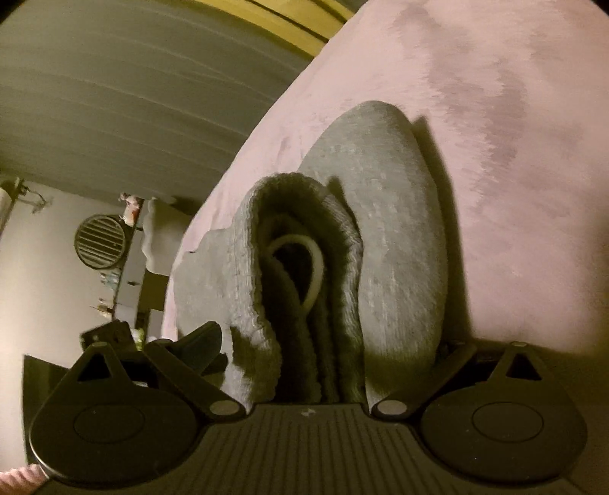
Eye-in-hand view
Which is the more distant of point 352,98 and point 175,89? Reply in plain English.
The farther one is point 175,89.

Which is the more distant of point 221,66 and point 450,323? Reply in plain English.
The farther one is point 221,66.

Which is the more distant of point 431,276 and point 367,41? Reply in plain English.
The farther one is point 367,41.

Compute the depth of point 155,96 in camera coordinates. Report lengths in centimeters. Reply in plain English.
Looks like 106.7cm.

Between point 352,98 and point 175,89, what's the distance? Report lengths in centimeters. Reply in plain English.
About 122.3cm apart.

